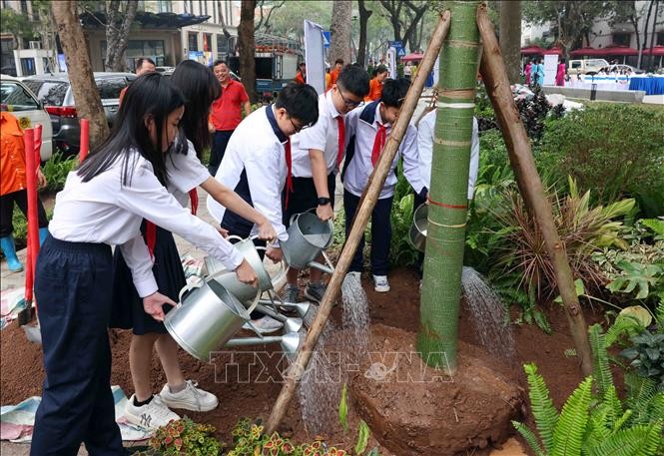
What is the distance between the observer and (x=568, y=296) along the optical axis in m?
2.43

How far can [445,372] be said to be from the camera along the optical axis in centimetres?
258

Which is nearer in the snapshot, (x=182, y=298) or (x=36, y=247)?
(x=182, y=298)

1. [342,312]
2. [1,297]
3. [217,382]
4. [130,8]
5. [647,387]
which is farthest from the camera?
[130,8]

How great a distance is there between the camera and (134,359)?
2523 mm

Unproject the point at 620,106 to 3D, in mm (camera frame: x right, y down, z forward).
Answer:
(2422, -1022, 4750)

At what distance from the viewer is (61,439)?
2123mm

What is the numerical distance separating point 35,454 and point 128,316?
2.02 ft

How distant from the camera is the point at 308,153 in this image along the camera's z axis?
11.4ft

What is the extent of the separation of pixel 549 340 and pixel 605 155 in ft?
4.95

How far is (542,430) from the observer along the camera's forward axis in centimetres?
209

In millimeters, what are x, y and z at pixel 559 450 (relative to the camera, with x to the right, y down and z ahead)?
(792, 775, 1969)

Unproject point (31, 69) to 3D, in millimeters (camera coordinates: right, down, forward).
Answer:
(-20975, -11080, 39500)

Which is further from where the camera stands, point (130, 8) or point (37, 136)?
point (130, 8)

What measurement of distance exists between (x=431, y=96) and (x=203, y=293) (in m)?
1.57

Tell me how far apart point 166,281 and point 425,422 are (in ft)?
4.14

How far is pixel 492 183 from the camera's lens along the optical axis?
448cm

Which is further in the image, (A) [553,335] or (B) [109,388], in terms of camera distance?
(A) [553,335]

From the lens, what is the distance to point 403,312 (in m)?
3.73

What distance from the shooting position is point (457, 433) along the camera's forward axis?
2318 millimetres

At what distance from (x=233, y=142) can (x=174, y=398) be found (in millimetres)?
1337

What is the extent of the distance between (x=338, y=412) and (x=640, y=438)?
45.9 inches

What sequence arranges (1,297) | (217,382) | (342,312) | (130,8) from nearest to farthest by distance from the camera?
(217,382) → (342,312) → (1,297) → (130,8)
